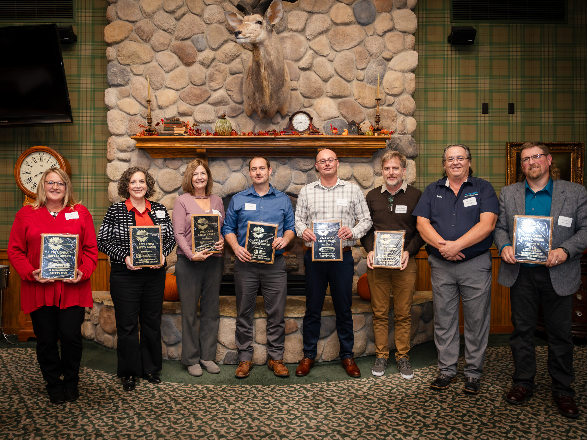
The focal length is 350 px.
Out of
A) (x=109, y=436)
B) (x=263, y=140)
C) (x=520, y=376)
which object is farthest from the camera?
(x=263, y=140)

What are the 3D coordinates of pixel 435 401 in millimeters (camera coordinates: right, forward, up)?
(961, 2380, -1227)

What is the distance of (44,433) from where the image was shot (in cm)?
205

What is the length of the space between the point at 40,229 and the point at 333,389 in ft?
7.59

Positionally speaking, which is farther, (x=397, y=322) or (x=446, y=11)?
(x=446, y=11)

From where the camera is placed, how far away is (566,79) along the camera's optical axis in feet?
13.6

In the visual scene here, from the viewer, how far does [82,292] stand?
8.03 ft

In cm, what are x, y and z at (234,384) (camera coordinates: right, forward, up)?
(-44, 265, -124)

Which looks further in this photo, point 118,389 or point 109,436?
point 118,389

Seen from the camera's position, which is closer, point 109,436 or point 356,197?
point 109,436

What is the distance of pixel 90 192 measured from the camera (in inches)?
162

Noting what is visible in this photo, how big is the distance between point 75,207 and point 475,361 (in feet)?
9.99

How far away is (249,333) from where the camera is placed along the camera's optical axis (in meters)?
2.86

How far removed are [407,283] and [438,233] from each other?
1.58ft

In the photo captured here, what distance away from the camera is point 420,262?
4093 mm

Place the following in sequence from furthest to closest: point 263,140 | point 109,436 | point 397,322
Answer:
point 263,140, point 397,322, point 109,436

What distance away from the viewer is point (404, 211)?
275cm

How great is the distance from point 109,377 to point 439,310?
2.60m

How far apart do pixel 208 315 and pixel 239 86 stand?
7.96 ft

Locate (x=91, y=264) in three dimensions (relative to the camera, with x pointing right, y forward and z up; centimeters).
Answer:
(-146, 254, -32)

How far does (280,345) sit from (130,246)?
4.55 ft

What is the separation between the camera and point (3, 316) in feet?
13.1

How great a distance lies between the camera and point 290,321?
306 centimetres
